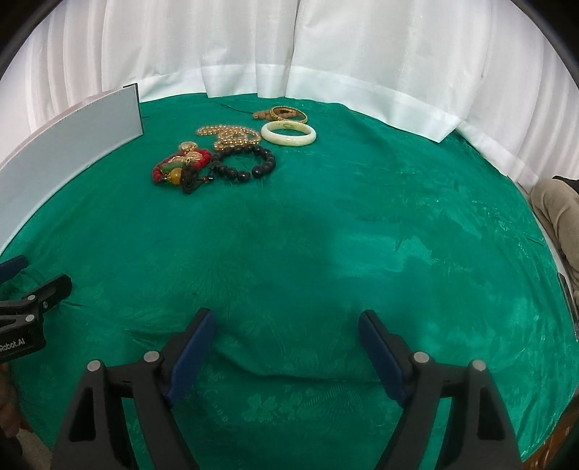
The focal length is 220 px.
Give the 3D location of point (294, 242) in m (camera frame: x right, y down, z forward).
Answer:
(0.004, -0.003, 0.157)

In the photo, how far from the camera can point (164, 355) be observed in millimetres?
67

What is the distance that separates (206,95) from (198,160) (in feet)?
1.323

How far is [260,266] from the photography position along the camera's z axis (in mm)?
140

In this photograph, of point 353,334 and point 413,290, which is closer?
point 353,334

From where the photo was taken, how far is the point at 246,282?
5.17 inches

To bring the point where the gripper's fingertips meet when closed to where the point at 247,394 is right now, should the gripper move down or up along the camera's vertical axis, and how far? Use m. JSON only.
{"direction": "down", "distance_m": 0.035}

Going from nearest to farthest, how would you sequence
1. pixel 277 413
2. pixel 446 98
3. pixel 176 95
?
pixel 277 413 < pixel 446 98 < pixel 176 95

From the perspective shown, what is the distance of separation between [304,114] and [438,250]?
32.5 centimetres

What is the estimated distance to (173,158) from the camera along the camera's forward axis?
0.708 ft

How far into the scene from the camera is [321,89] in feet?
1.434

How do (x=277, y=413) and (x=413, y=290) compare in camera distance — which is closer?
(x=277, y=413)

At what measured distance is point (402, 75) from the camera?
0.330 metres

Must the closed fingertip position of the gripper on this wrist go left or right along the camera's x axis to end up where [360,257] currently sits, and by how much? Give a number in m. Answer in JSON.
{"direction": "right", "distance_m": 0.050}

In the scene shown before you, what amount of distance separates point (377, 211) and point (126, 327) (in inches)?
8.49

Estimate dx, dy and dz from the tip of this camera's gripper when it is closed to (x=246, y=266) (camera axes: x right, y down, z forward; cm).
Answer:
(-2.8, -2.4, 1.0)

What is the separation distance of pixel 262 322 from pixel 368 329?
2.19 inches

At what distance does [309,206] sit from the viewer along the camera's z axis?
185 millimetres

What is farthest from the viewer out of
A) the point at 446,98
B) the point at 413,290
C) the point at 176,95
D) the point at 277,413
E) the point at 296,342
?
the point at 176,95

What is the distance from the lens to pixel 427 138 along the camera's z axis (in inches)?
16.73

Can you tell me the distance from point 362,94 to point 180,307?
558mm

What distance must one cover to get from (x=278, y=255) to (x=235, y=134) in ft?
0.718

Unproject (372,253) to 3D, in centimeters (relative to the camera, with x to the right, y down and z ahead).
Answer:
(6.2, 0.5, 15.6)

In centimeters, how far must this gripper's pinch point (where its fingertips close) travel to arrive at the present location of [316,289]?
1.9

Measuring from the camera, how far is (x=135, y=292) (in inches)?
4.55

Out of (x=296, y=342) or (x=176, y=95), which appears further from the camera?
(x=176, y=95)

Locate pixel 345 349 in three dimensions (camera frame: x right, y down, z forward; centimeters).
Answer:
(3.1, 5.5, 10.9)
